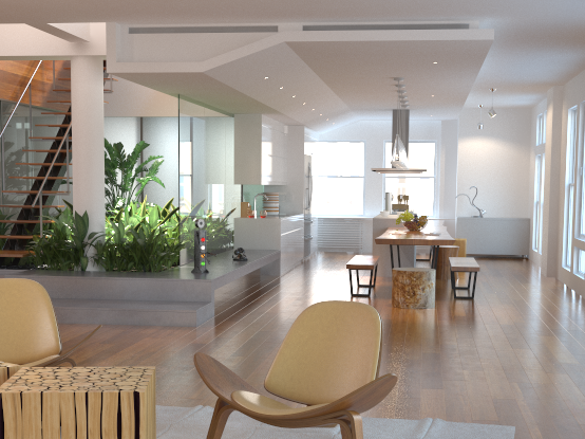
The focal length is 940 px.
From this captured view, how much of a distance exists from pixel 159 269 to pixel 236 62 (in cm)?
281

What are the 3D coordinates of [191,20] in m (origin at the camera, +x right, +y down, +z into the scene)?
(-0.88, -1.74, 8.39)

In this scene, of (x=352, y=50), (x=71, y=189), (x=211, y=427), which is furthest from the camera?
(x=71, y=189)

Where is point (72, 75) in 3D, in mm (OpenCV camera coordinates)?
(-2270, -1474, 9829)

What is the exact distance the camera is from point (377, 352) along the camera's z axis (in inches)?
163

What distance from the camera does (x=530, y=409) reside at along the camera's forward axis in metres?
5.35

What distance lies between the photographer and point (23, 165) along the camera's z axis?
1220 centimetres

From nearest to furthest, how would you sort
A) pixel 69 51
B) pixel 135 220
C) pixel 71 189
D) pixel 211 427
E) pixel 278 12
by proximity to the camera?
pixel 211 427 → pixel 278 12 → pixel 69 51 → pixel 135 220 → pixel 71 189

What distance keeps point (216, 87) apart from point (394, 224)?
4433 mm

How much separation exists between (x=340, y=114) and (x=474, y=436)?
11.4 meters

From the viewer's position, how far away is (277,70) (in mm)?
9610

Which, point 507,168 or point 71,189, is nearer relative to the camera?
point 71,189

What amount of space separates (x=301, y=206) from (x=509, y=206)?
414cm

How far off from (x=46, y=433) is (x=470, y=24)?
5.93 m

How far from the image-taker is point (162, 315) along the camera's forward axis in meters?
8.47

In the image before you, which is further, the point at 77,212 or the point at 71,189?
the point at 71,189

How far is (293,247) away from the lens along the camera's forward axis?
14533 mm

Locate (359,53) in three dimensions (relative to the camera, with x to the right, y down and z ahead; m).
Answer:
(0.64, -1.56, 8.99)

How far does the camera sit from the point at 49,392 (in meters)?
3.40

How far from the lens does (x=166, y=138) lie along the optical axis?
14144 millimetres

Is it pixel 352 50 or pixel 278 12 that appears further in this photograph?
pixel 352 50

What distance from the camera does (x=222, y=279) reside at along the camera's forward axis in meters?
9.47

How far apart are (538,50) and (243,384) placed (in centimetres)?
682
